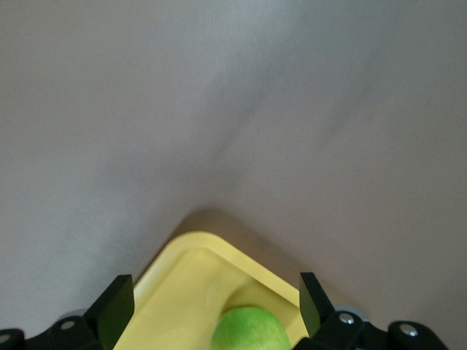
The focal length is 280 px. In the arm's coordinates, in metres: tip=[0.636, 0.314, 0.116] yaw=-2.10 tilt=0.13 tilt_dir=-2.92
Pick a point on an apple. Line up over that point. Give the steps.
Apple: at (245, 327)
Spot straight below the gripper: (212, 210)
Error right in the picture ≈ 0.027 m
Error up in the picture ≈ -0.102 m
Picture right, in the arm's axes = (cos(yaw), sin(yaw)) = (cos(-2.10), sin(-2.10)) = (-0.505, -0.863)
Picture up, in the arm's axes = (-sin(yaw), cos(yaw)) = (0.863, -0.505)
Move = error right · picture right + error up · picture up = 0.027 · (-0.505, -0.863) + (-0.102) · (0.863, -0.505) = (-0.102, 0.028) m
Target = tip + move = (0.636, 0.314) + (-0.102, 0.028) = (0.534, 0.342) m
Distance to move = √((-0.102)² + 0.028²) = 0.106 m
Lined up before moving (within 0.02 m)? 0.106 ≥ 0.02, so no
